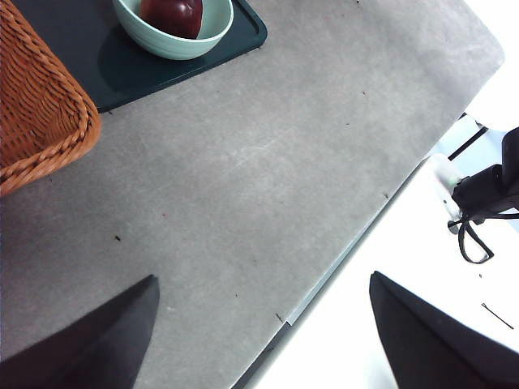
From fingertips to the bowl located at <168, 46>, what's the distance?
306 millimeters
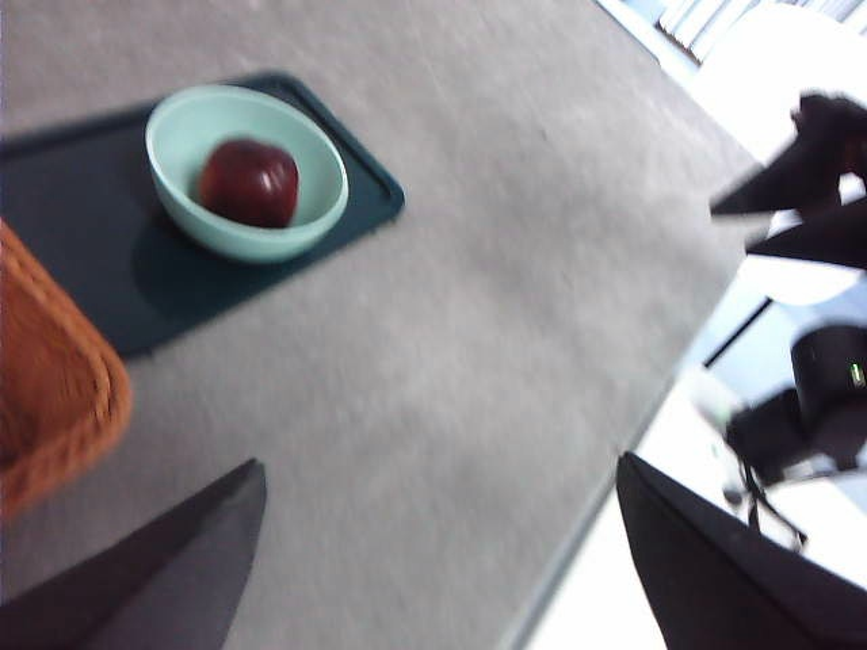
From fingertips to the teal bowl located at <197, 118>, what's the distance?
364 millimeters
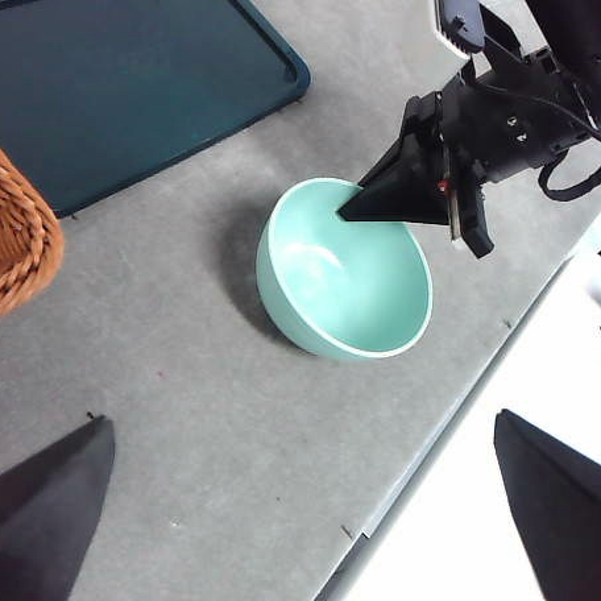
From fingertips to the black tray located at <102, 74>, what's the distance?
370 millimeters
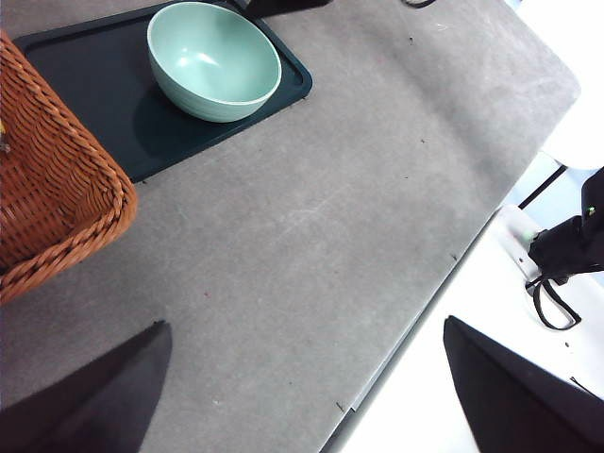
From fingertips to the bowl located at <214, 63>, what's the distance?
392 millimeters
